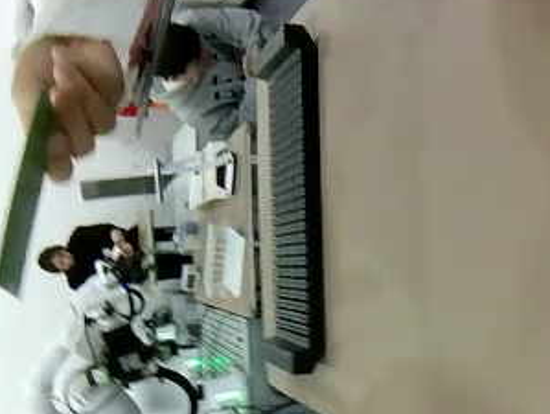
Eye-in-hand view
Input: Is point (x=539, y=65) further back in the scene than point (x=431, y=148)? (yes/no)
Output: no
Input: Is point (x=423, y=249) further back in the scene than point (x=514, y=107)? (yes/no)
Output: yes
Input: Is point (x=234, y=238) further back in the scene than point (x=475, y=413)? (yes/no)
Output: yes
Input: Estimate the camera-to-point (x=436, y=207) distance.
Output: 59.1 centimetres
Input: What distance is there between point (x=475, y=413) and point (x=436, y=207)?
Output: 18.9 centimetres
